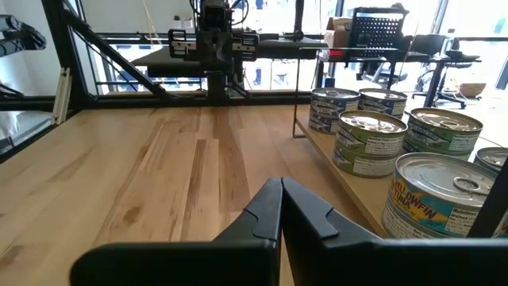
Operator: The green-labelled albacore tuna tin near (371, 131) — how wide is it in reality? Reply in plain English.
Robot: The green-labelled albacore tuna tin near (371, 131) has a width of 77 millimetres.
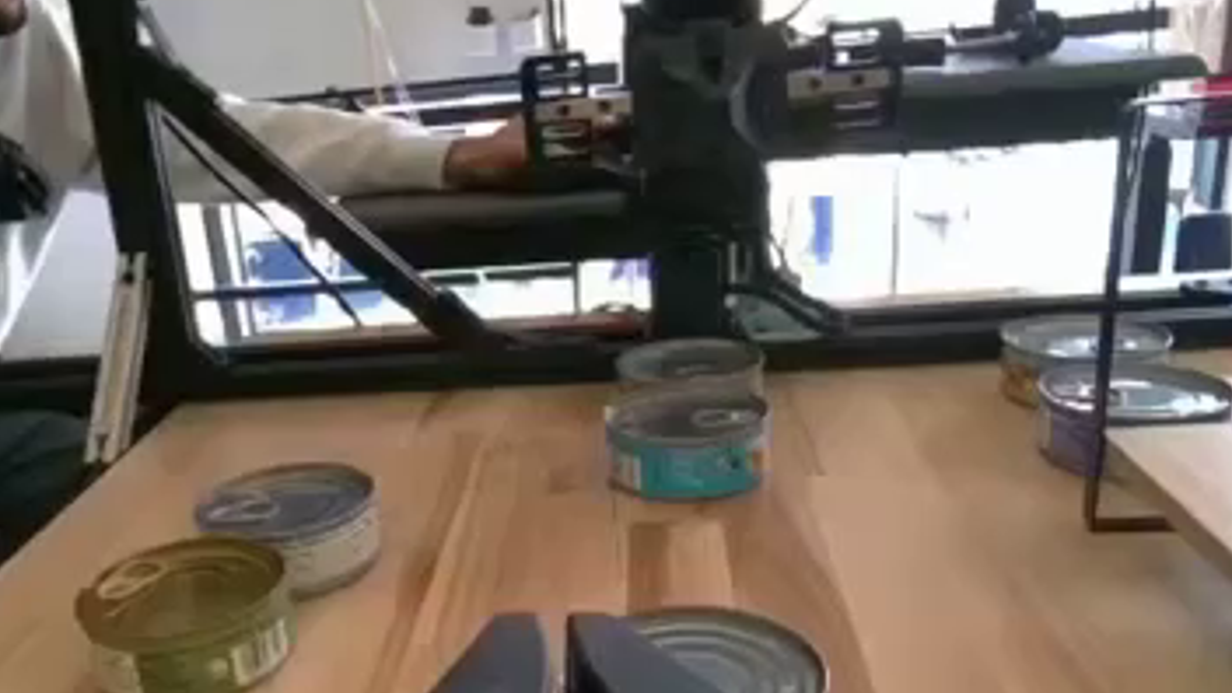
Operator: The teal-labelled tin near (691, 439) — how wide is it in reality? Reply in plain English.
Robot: The teal-labelled tin near (691, 439) has a width of 76 millimetres.
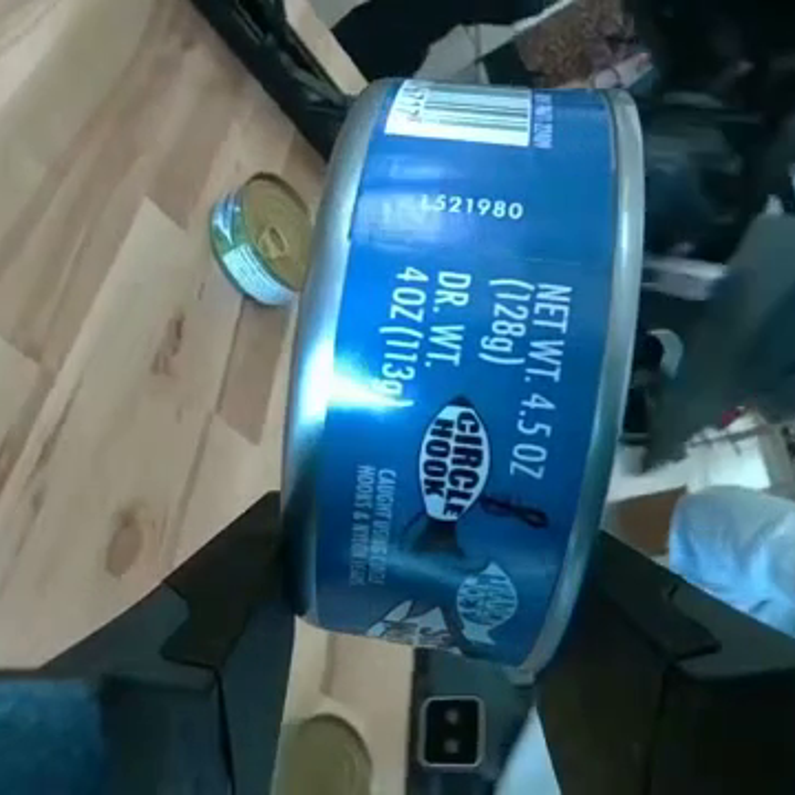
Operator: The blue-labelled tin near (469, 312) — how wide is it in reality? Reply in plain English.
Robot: The blue-labelled tin near (469, 312) has a width of 35 millimetres.
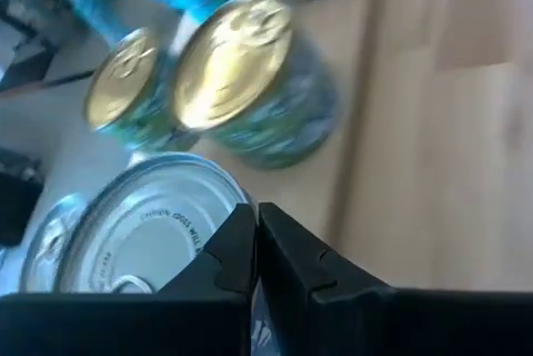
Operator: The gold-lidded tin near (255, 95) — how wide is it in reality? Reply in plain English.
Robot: The gold-lidded tin near (255, 95) has a width of 69 millimetres.
